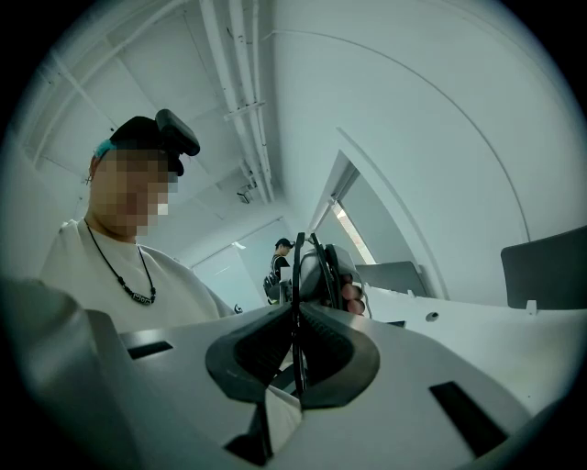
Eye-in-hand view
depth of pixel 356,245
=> 1497mm
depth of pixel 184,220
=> 2490mm
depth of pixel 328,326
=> 71mm
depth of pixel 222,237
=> 2512mm
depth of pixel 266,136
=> 1574mm
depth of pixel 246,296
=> 2331mm
